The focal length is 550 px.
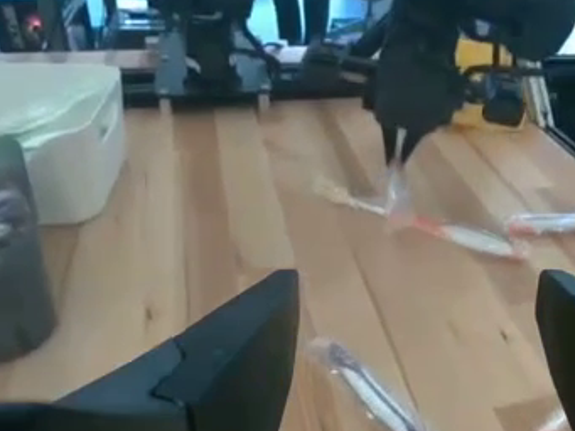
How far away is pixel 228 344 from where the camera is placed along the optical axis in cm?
7.4

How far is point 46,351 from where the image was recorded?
352 mm

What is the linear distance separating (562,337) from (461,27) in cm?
31.6

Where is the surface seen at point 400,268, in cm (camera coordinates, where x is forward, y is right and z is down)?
(40.2, 8.5, 4.0)

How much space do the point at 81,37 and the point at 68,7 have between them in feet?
1.384

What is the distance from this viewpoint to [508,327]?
35.1 centimetres

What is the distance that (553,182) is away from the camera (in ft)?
1.633

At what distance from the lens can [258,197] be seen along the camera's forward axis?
48.3 cm

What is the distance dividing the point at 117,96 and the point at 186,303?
0.211 metres

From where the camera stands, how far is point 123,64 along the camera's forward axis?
720 millimetres

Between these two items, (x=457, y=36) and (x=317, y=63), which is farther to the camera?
(x=317, y=63)

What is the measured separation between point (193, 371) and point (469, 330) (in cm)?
31.7

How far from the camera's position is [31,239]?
32.9cm

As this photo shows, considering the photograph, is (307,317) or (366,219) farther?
(366,219)

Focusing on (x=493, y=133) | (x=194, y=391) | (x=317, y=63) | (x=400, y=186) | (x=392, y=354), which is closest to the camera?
(x=194, y=391)

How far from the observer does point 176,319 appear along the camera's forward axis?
369 mm

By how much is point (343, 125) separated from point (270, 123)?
0.078 m

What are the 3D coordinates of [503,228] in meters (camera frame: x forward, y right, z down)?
(0.441, 0.182, 0.011)

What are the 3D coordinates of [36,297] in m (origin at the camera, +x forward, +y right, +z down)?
(0.339, -0.141, 0.046)

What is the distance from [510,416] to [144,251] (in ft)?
0.910

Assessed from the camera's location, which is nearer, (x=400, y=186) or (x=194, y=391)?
(x=194, y=391)

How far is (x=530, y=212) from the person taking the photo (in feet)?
1.498

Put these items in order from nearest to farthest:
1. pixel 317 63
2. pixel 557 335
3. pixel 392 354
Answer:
1. pixel 557 335
2. pixel 392 354
3. pixel 317 63
